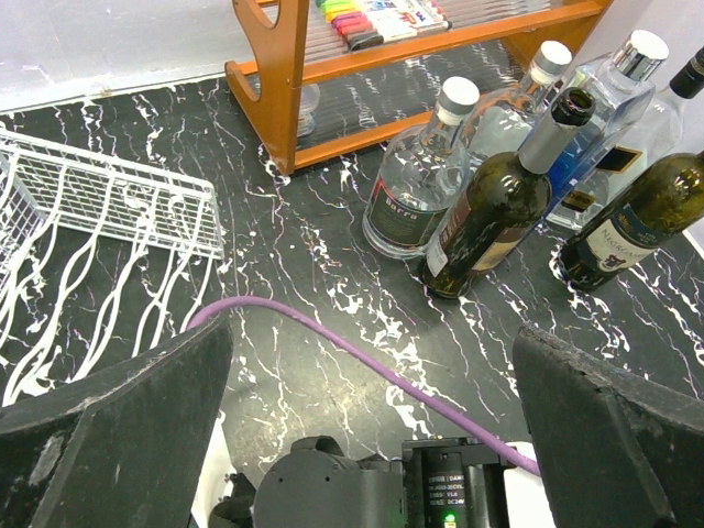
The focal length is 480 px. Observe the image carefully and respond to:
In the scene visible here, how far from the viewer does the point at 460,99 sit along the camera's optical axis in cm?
40.2

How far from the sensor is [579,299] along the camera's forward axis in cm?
60.8

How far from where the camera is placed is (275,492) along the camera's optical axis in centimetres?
24.6

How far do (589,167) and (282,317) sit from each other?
0.354 meters

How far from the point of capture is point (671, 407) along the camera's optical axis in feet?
0.247

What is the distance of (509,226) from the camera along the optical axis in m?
0.427

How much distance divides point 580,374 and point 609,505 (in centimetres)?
2.5

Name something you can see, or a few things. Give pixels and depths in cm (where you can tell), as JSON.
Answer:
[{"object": "purple cable", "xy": [381, 372]}, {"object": "orange wooden shelf", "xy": [282, 88], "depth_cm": 50.3}]

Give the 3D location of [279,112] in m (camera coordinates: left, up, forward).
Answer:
(0.080, 0.170, 0.541)

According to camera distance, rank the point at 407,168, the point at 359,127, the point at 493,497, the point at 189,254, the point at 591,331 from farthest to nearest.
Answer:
the point at 359,127, the point at 591,331, the point at 189,254, the point at 407,168, the point at 493,497

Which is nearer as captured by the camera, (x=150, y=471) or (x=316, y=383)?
(x=150, y=471)

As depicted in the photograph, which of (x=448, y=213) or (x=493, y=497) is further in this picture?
(x=448, y=213)

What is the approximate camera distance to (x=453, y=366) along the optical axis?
53.8 centimetres

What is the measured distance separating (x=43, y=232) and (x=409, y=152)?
0.404m

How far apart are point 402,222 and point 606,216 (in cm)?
24.0

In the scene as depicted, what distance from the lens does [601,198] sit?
58.9 centimetres

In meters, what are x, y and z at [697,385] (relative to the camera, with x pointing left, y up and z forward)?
(-0.446, -0.157, 0.582)

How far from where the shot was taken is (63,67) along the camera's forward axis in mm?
603
